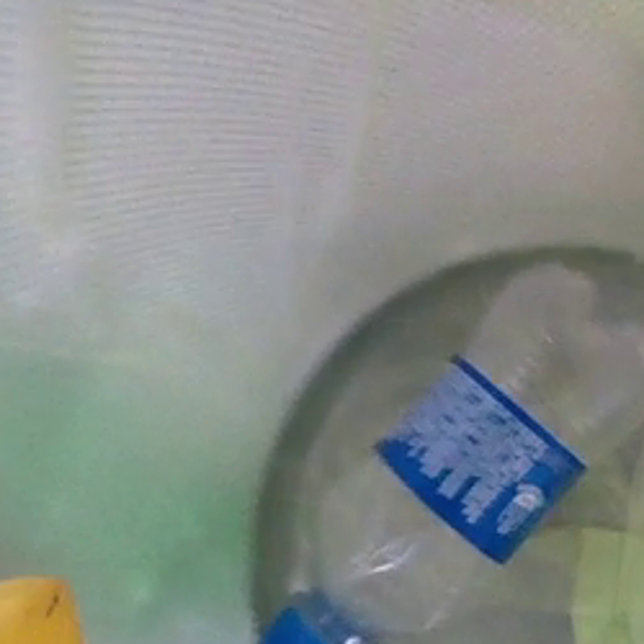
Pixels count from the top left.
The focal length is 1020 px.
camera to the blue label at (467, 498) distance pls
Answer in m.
0.31 m
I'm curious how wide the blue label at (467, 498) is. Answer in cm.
5 cm
